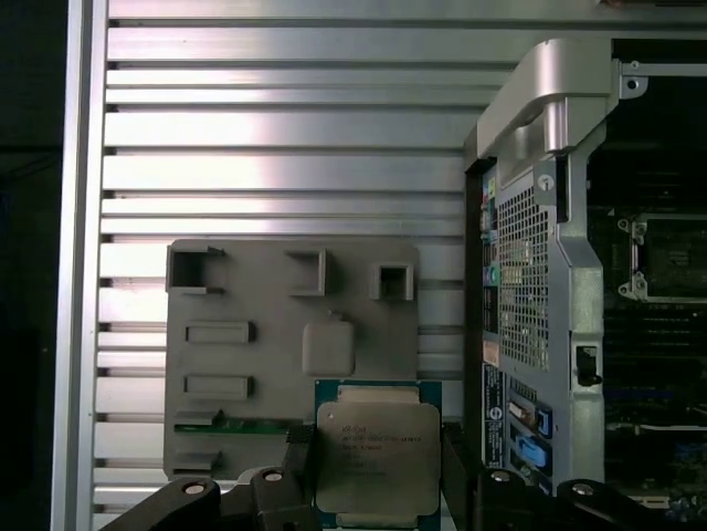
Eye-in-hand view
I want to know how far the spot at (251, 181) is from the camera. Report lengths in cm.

About 39.5 centimeters.

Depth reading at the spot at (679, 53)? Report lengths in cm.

About 22.4 centimeters.

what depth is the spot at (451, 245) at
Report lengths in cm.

About 39.2 centimeters.

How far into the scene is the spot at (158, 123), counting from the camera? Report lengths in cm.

About 39.8 centimeters.

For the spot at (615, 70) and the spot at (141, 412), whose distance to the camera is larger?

The spot at (141, 412).

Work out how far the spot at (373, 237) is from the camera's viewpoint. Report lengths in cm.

About 39.3 centimeters.

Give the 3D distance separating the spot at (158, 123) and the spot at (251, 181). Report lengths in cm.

About 10.2 centimeters.

